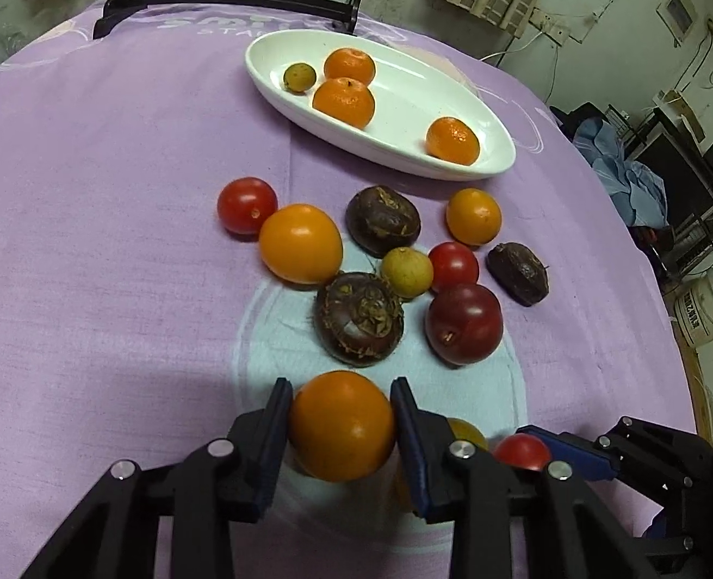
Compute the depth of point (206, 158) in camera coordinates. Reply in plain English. About 17.5 cm.
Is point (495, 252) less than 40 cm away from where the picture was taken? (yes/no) Yes.
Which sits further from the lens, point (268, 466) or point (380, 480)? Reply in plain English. My answer is point (380, 480).
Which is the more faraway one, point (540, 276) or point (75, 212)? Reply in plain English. Point (540, 276) is deeper.
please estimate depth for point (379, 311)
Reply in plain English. Roughly 14.1 cm from the viewpoint.
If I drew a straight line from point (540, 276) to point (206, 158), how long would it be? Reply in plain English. My estimate is 22.2 cm.
